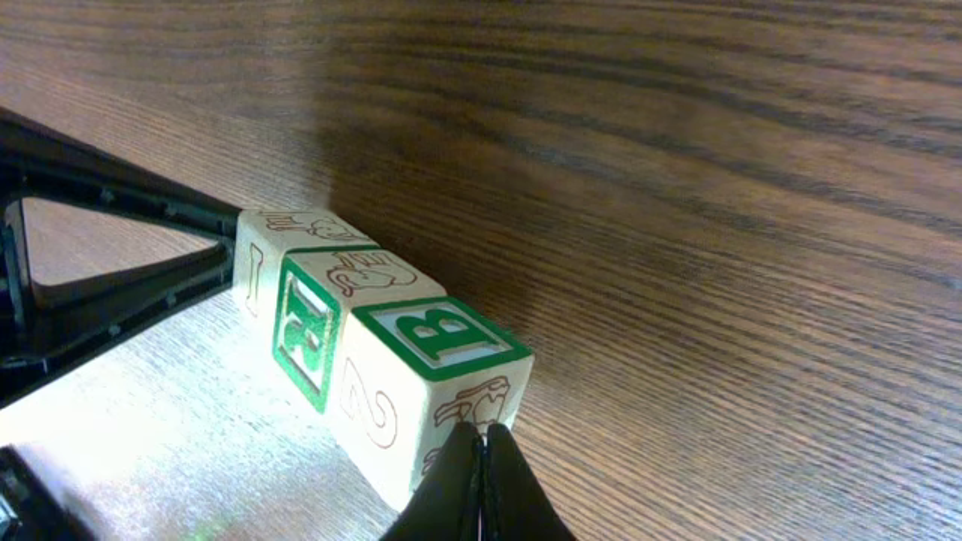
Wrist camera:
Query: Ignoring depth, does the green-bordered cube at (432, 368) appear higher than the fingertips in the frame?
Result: Yes.
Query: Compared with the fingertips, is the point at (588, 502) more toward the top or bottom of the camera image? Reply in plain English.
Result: The point at (588, 502) is closer to the bottom edge than the fingertips.
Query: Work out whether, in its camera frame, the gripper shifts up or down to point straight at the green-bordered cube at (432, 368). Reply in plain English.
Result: To point straight at the green-bordered cube at (432, 368), the robot's hand shifts in its camera picture up.
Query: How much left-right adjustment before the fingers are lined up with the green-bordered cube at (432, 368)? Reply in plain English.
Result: The left/right displacement of the green-bordered cube at (432, 368) relative to the tool tip is 0.8 centimetres to the left.
